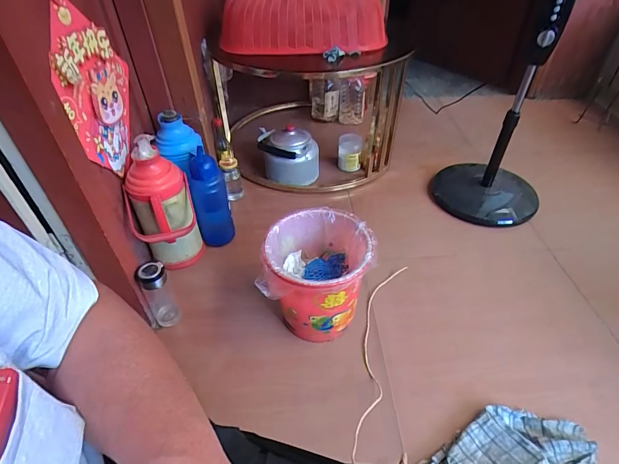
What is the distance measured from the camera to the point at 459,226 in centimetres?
128.9

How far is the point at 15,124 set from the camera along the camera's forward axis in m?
0.587

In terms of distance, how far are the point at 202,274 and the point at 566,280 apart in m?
1.063

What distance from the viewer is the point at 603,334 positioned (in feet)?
3.053

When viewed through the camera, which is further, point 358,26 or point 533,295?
point 358,26

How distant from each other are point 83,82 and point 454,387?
1061 millimetres

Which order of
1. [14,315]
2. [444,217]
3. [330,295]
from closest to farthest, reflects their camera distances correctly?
[14,315] → [330,295] → [444,217]

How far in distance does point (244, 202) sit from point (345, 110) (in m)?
0.760

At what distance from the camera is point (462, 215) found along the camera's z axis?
1332 millimetres

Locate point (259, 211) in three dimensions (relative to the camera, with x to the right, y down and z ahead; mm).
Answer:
(-179, -72, 1314)

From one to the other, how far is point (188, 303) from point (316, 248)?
38.8 centimetres

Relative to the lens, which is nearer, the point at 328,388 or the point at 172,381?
the point at 172,381

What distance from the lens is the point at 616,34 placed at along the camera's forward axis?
6.027 feet

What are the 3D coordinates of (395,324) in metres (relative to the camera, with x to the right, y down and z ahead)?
(0.225, 0.244, 0.972)

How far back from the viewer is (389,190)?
144.7cm

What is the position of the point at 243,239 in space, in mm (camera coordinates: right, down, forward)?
(-216, 24, 1213)

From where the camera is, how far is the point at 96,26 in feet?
2.618

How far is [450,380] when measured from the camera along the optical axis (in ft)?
2.883

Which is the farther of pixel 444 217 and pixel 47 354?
pixel 444 217

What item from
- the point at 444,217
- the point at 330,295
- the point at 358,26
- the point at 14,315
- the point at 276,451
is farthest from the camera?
the point at 358,26

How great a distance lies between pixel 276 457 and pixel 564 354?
0.841m

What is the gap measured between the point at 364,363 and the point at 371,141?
87.4 centimetres

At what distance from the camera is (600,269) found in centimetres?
107.5
